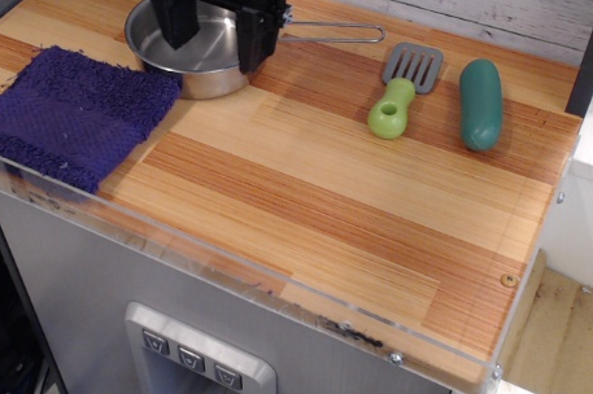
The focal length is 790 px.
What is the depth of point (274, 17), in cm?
44.1
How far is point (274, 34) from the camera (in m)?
0.47
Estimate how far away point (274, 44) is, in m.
0.48
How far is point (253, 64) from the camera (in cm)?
46.4
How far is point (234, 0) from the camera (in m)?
0.45
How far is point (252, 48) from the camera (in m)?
0.45
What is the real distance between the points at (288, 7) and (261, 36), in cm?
2.3
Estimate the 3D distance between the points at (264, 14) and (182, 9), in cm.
7.0
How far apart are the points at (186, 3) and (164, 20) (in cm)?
1.9
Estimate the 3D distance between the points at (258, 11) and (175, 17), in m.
0.07
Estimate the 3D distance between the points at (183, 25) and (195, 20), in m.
0.01
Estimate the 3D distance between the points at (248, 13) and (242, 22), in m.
0.009
